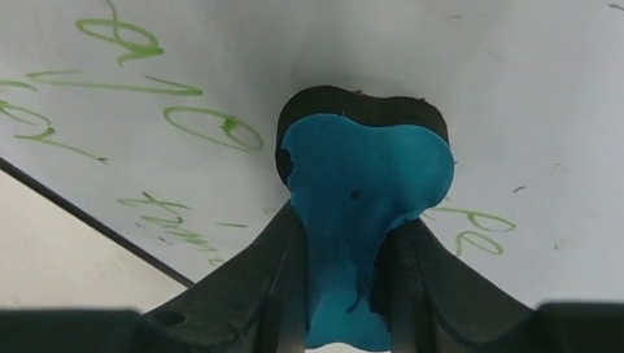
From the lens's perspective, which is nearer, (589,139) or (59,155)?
(589,139)

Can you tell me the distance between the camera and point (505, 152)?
132 millimetres

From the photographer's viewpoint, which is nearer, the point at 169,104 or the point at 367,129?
the point at 367,129

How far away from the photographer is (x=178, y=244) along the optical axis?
212mm

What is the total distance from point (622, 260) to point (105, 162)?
0.16 m

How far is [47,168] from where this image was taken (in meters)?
0.18

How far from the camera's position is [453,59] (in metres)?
0.11

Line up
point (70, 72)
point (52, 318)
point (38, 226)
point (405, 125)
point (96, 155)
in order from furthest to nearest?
1. point (38, 226)
2. point (96, 155)
3. point (70, 72)
4. point (405, 125)
5. point (52, 318)

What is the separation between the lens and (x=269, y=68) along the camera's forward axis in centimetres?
12.6

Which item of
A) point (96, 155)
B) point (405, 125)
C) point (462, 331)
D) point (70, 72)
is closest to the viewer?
point (462, 331)

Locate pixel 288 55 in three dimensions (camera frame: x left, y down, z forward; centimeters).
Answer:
(0.5, -2.6, 12.2)

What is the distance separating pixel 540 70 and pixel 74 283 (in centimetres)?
22.1

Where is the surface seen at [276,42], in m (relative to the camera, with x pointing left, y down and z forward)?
(0.007, -0.028, 0.119)

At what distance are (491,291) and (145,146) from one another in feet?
0.36

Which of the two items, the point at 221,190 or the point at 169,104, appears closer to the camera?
the point at 169,104

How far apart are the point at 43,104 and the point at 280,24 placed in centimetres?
7.4

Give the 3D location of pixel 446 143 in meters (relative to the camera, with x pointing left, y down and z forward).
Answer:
(-0.028, -0.007, 0.113)

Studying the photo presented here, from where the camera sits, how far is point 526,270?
0.588 feet

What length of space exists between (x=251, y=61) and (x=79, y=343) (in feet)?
0.32

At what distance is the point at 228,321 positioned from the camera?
0.08 metres

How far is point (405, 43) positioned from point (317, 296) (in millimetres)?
62

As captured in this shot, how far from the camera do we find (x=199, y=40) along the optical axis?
123mm

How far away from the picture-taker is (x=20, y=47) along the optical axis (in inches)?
5.28
